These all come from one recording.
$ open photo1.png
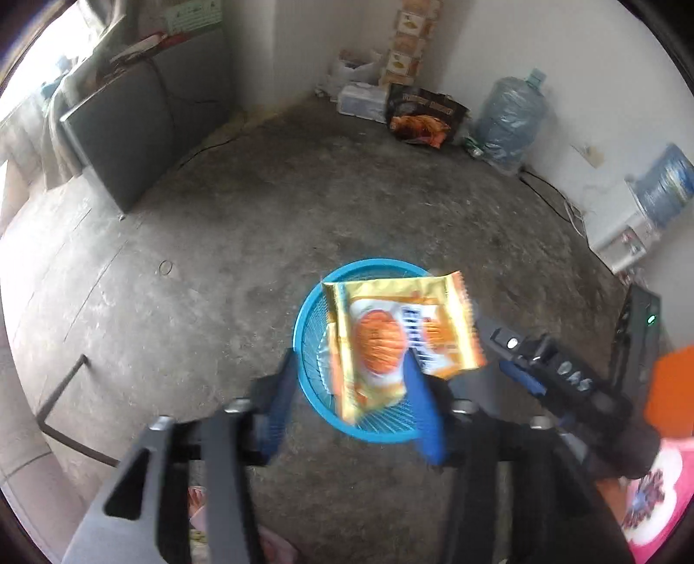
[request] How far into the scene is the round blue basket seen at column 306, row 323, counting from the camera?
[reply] ~336 millimetres
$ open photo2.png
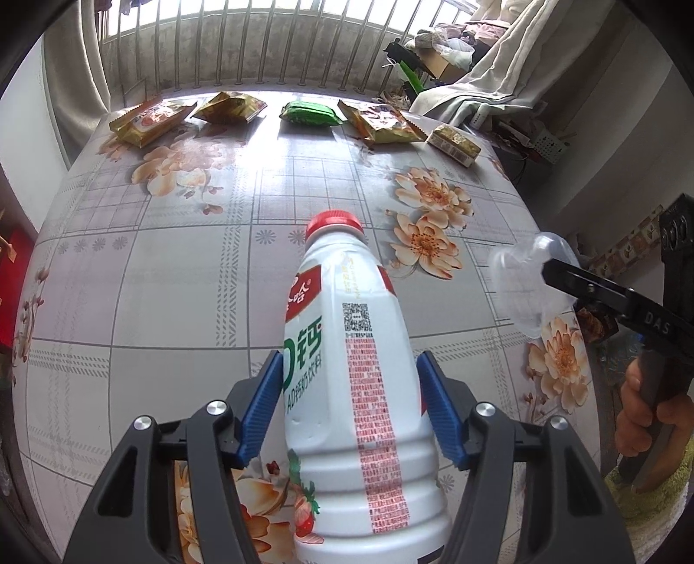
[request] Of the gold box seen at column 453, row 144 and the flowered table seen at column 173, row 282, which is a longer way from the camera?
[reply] the gold box
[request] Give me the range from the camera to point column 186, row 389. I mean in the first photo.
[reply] ~456 millimetres
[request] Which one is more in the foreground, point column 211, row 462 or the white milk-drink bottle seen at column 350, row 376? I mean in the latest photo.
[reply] point column 211, row 462
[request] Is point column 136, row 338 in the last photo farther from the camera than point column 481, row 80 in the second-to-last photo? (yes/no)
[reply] no
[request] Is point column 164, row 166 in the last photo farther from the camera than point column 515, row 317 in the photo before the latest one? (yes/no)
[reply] no
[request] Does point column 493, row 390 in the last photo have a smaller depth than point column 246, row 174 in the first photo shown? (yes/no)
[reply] yes
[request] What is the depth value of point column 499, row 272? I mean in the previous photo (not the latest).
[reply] ~674 millimetres
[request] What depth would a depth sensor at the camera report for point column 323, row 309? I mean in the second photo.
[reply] ~108 millimetres
